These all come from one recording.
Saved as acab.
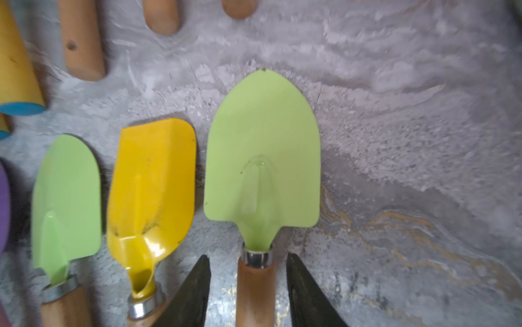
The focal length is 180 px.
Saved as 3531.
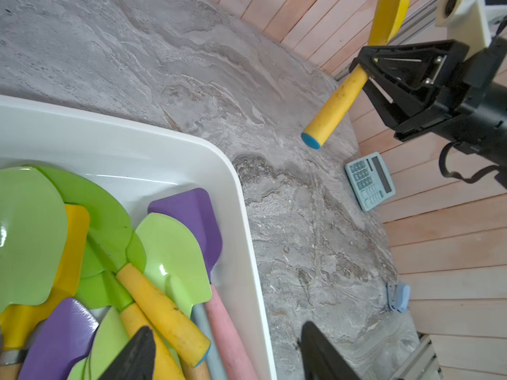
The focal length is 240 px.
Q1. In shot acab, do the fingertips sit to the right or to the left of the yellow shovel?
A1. right

